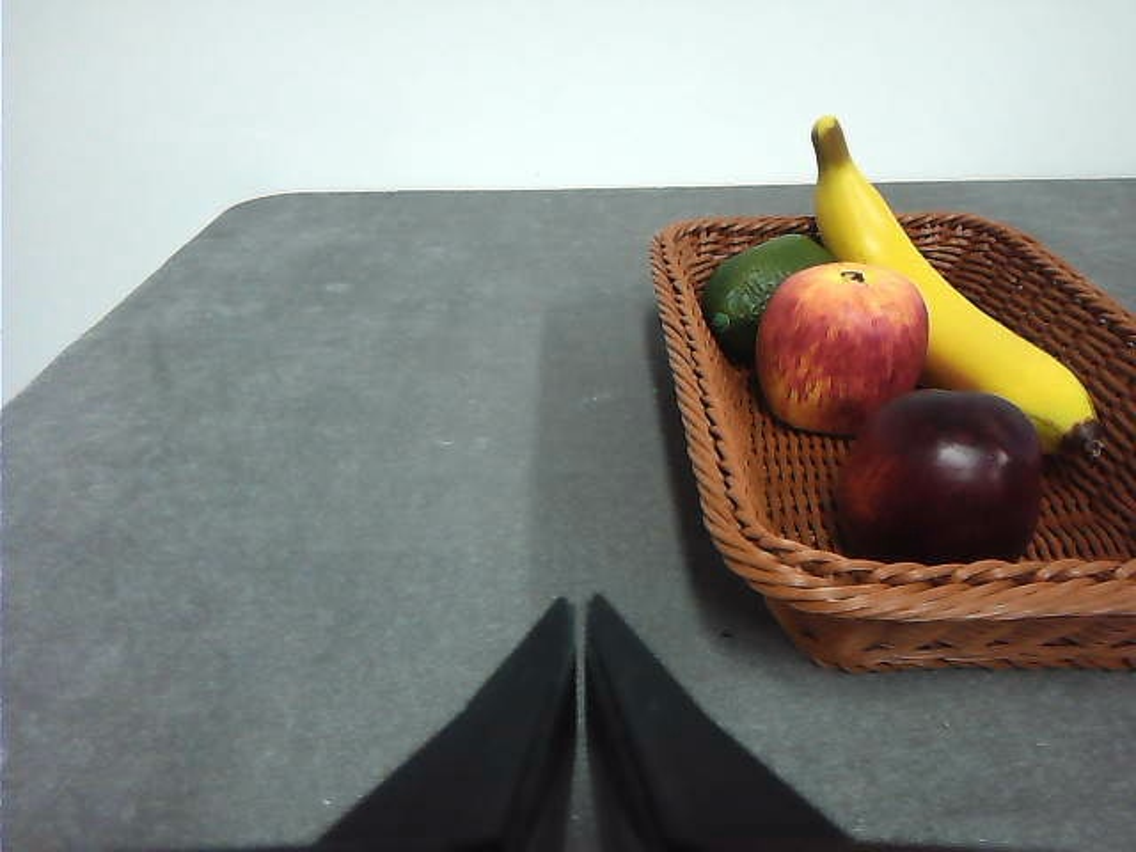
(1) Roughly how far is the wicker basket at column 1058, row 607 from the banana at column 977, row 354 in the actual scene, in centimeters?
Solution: The 3D distance between the wicker basket at column 1058, row 607 and the banana at column 977, row 354 comes to 16.4 cm.
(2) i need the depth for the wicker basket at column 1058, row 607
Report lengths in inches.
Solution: Relative to the camera, the wicker basket at column 1058, row 607 sits at a depth of 8.1 in.
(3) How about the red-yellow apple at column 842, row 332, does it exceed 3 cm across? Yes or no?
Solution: yes
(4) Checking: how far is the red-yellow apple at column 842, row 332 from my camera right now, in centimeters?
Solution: Seen from the camera, the red-yellow apple at column 842, row 332 lies at a depth of 31.9 cm.
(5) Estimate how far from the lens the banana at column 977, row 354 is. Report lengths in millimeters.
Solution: The z-distance from the camera to the banana at column 977, row 354 is 342 mm.
